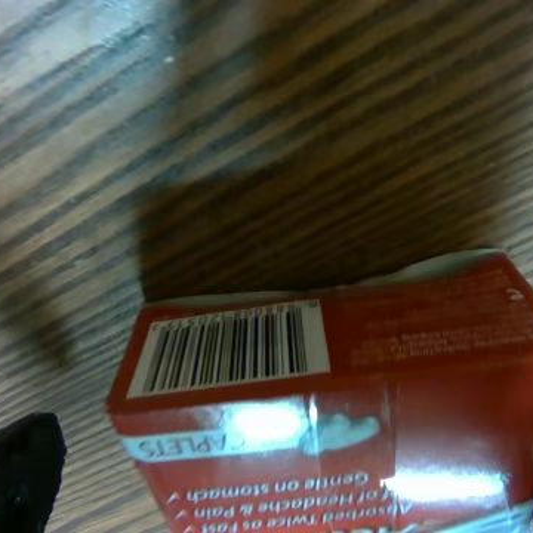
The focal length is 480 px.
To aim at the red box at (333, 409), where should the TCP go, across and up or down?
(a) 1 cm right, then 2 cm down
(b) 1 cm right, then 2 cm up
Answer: b
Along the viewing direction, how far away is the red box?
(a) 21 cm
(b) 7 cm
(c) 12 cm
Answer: b
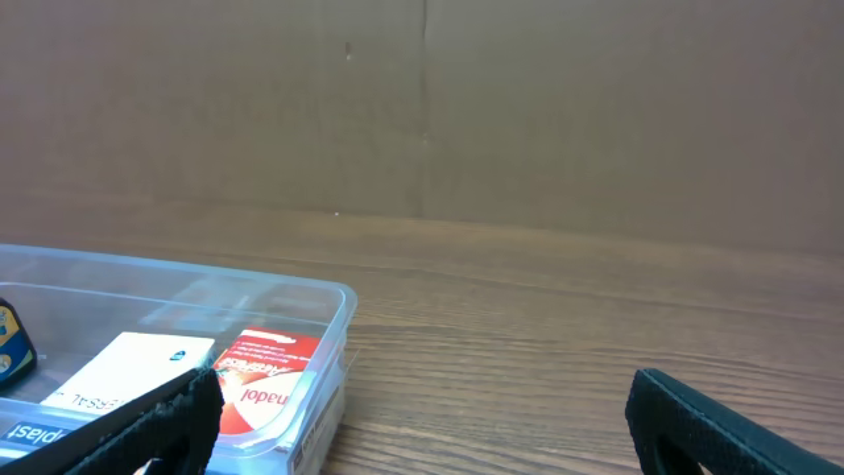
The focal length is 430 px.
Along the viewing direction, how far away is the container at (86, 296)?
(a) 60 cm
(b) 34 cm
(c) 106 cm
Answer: b
